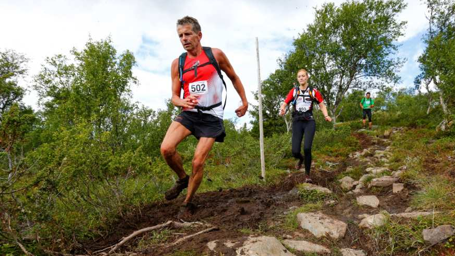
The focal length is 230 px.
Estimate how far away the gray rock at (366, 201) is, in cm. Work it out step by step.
Edge pixels: (356, 201), (379, 201)
Actual size ≈ 33.6 cm
Size in pixels = 379 − 356 = 23 px
Distance from the camera = focal length × actual size / size in pixels = 230 × 33.6 / 23 = 336.0 cm
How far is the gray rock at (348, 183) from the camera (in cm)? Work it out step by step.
Edge pixels: (340, 178), (353, 188)
Actual size ≈ 30.1 cm
Size in pixels = √((353 − 340)² + (188 − 178)²) = 16 px
Distance from the camera = focal length × actual size / size in pixels = 230 × 30.1 / 16 = 432.7 cm
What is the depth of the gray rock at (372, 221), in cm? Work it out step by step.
Edge pixels: (358, 224), (387, 218)
Actual size ≈ 33.3 cm
Size in pixels = √((387 − 358)² + (224 − 218)²) = 30 px
Distance from the camera = focal length × actual size / size in pixels = 230 × 33.3 / 30 = 255.3 cm
